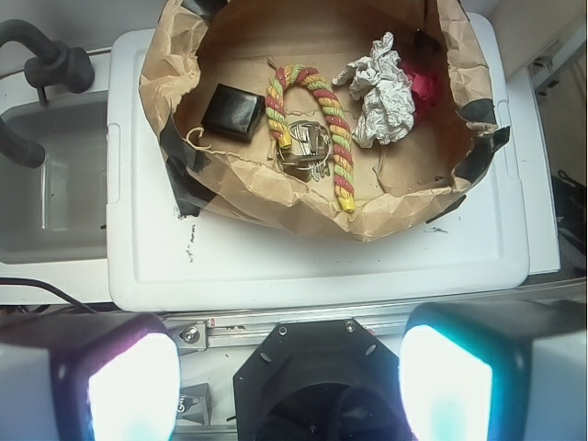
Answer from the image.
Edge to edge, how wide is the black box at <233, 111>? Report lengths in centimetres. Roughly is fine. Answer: 5cm
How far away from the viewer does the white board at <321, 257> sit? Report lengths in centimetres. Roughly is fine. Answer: 29cm
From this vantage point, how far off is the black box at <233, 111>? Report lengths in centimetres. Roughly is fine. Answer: 28cm
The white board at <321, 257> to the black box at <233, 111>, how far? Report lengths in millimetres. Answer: 158mm
